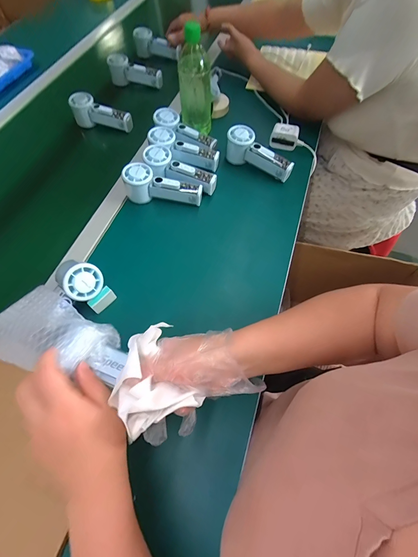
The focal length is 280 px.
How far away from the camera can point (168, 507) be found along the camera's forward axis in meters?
0.326

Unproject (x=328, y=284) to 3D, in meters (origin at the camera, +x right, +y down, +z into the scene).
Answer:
(0.453, 0.023, 1.052)

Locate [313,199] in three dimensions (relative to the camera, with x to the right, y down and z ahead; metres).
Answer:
(0.309, -0.232, 0.822)

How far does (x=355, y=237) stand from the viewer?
90.0 cm

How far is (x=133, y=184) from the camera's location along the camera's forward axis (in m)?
0.514

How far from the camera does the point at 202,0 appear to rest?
1.681 meters

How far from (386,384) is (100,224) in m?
0.543

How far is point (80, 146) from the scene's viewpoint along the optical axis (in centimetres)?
74.7

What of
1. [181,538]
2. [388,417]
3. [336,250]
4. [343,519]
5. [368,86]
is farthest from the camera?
[336,250]

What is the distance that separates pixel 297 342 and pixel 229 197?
35.5 centimetres

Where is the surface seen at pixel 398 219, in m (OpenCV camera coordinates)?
(0.575, -0.180, 0.847)

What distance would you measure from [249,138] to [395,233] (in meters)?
0.608

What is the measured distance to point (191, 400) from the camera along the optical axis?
28.4 centimetres

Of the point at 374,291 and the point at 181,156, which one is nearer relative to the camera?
the point at 374,291

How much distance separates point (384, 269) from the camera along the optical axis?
87.2cm

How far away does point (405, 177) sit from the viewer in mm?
677

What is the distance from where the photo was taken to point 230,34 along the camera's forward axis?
748mm

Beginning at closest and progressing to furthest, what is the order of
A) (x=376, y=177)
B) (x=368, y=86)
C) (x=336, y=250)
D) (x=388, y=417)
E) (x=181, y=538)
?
(x=388, y=417) < (x=181, y=538) < (x=368, y=86) < (x=376, y=177) < (x=336, y=250)

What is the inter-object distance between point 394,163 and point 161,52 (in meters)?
0.739

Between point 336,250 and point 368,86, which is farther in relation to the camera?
point 336,250

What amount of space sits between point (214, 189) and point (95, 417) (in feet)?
1.472

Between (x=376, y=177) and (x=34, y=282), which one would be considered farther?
(x=376, y=177)

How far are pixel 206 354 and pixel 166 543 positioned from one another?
0.223 meters
